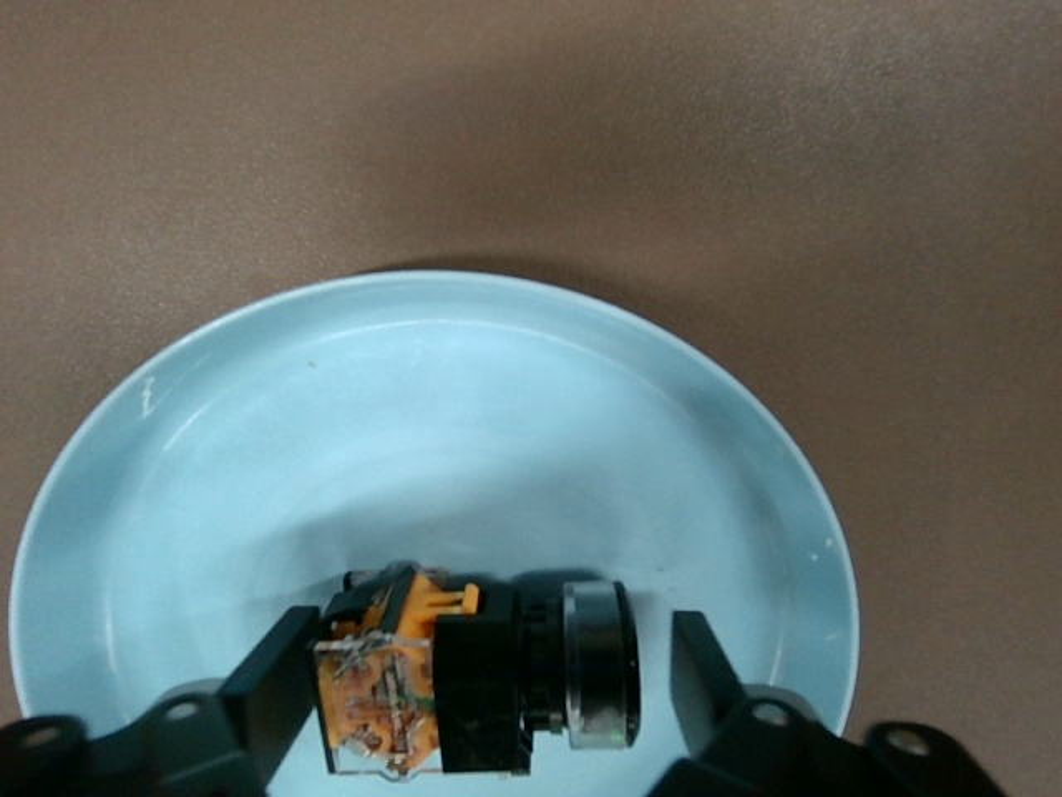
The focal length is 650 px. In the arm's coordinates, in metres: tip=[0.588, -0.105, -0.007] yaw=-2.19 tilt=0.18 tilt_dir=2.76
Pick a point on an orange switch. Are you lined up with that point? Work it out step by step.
Orange switch: at (473, 681)
Spot straight below the gripper: (495, 649)
Offset right in the image ≈ -0.003 m
Offset up in the image ≈ 0.016 m (as if seen from straight overhead; perspective puts the point's pixel below the landing spot)
Image right, in the arm's axes = (cos(yaw), sin(yaw)) = (cos(-2.19), sin(-2.19)) = (-0.580, -0.814)
Image up, in the arm's axes = (-sin(yaw), cos(yaw)) = (0.814, -0.580)
Move = offset right × image right + offset up × image up = -0.003 × (-0.580, -0.814) + 0.016 × (0.814, -0.580) = (0.015, -0.007) m
Goal = tip + move = (0.588, -0.105) + (0.015, -0.007) = (0.603, -0.112) m
Distance to move = √(0.015² + (-0.007)²) = 0.017 m
Lined up (within 0.02 m)? 0.017 < 0.02, so yes
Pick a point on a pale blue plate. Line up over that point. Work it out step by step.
Pale blue plate: at (432, 415)
Spot straight below the gripper: (495, 649)
Offset right in the image ≈ -0.011 m
Offset up in the image ≈ 0.066 m
Image right, in the arm's axes = (cos(yaw), sin(yaw)) = (cos(-2.19), sin(-2.19)) = (-0.580, -0.814)
Image up, in the arm's axes = (-sin(yaw), cos(yaw)) = (0.814, -0.580)
Move = offset right × image right + offset up × image up = -0.011 × (-0.580, -0.814) + 0.066 × (0.814, -0.580) = (0.060, -0.029) m
Goal = tip + move = (0.588, -0.105) + (0.060, -0.029) = (0.648, -0.134) m
Distance to move = √(0.060² + (-0.029)²) = 0.067 m
Already lined up (within 0.02 m)? 0.067 ≥ 0.02, so no
